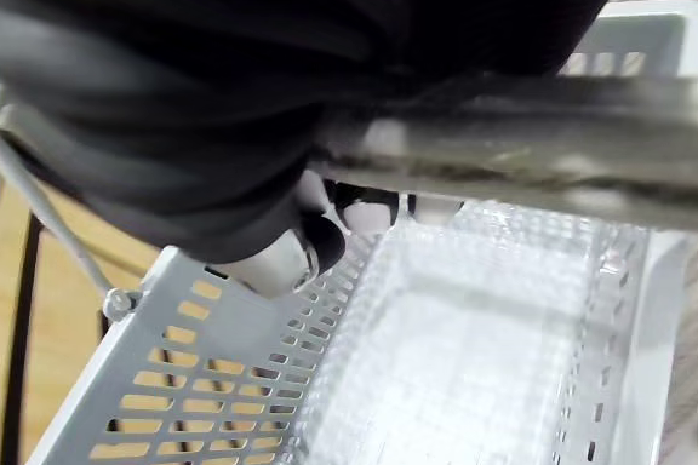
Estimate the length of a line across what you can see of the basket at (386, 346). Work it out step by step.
Real size ≈ 27.7 cm
Edge pixels: (101, 346), (673, 346)
Size in pixels = 673 − 101 = 572 px
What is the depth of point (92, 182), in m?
0.062
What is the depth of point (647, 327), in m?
0.142
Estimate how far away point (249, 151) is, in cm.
6.3
